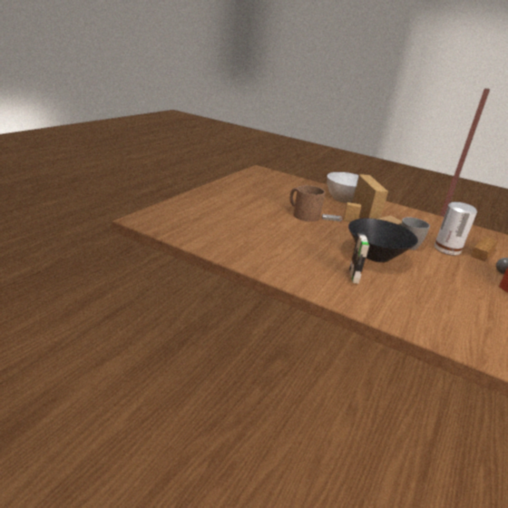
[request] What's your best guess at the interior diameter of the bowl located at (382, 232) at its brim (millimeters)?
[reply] 156
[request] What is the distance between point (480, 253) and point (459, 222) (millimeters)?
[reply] 108
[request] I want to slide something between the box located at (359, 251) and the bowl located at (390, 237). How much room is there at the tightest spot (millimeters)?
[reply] 23
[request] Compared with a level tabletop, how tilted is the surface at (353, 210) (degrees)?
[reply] 89
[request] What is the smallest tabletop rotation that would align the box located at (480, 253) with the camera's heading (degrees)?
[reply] 37
